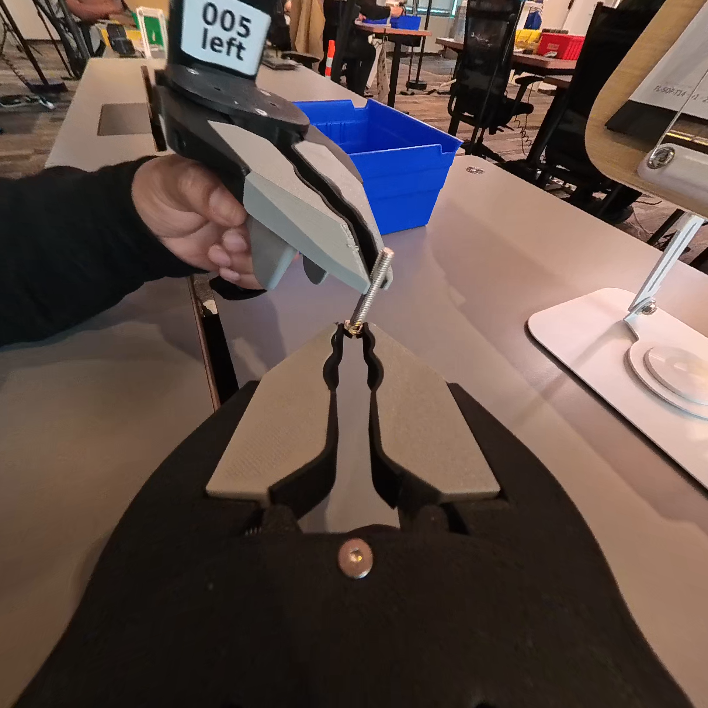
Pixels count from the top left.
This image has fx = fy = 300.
Operator: Estimate the real-world distance between the surface at [26, 165] and the surface at [116, 101]. Use meters. Roughly is fine.
Robot: 2.43 m.
Operator: camera to the surface at [170, 157] distance pls
Use meters. Roughly is fine.
Robot: 0.17 m.
Operator: Need depth of the surface at [116, 101] from the camera. Use meters. Roughly is fine.
Robot: 0.72 m.
Operator: What is the distance between the camera and the surface at [196, 12]? Use meters. Roughly is fine.
Robot: 0.14 m.
Operator: For this image, determine the depth of the surface at [26, 165]. Use meters. Roughly is fine.
Robot: 2.16 m.
Operator: From where this photo was taken, how far away is the surface at [162, 355]? Use meters. Roughly is fine.
Robot: 0.25 m.
Operator: What distance separates the surface at [302, 389] from the camera? Use meters. Roughly is fine.
Robot: 0.09 m.
Operator: Could you work out the distance between the surface at [461, 632] and the surface at [162, 355]? Use meters. Roughly is fine.
Robot: 0.27 m.
